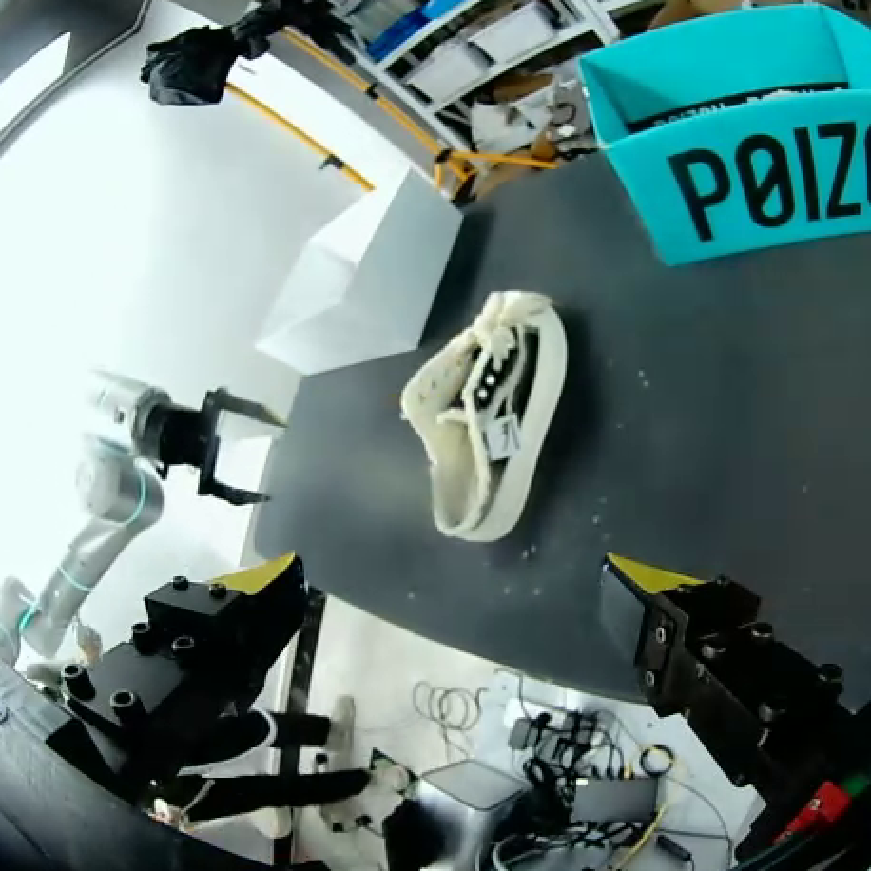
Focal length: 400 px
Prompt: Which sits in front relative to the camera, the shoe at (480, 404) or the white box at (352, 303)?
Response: The shoe.

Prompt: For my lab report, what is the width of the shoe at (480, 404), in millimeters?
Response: 138 mm.

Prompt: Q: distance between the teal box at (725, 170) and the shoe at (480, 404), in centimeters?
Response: 29.3 cm.

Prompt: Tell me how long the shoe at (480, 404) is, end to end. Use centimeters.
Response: 23.9 cm.

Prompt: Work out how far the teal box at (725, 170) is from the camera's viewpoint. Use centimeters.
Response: 21.9 cm.

